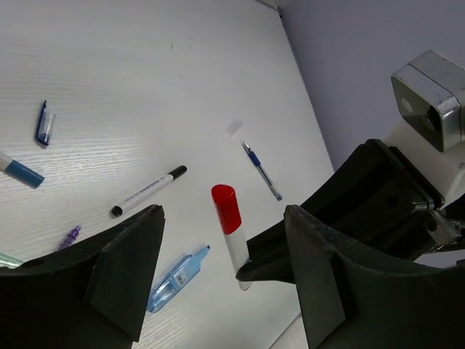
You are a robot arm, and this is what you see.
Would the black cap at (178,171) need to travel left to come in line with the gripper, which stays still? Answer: no
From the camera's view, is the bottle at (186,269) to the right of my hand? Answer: no
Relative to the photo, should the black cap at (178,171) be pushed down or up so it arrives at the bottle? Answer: down
